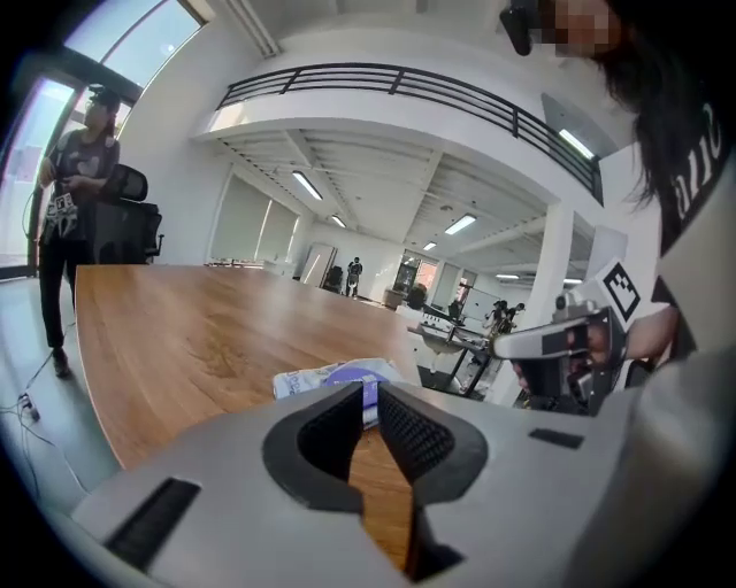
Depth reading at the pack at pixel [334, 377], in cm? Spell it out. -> Twenty-three centimetres
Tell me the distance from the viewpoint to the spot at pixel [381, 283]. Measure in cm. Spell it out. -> Four hundred ninety-two centimetres
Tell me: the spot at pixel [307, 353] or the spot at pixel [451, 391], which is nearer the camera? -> The spot at pixel [307, 353]
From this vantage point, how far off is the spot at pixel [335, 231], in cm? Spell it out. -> Five hundred six centimetres
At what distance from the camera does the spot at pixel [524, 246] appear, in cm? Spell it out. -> Two hundred ninety-one centimetres
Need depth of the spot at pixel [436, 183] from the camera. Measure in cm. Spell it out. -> Two hundred thirty-one centimetres
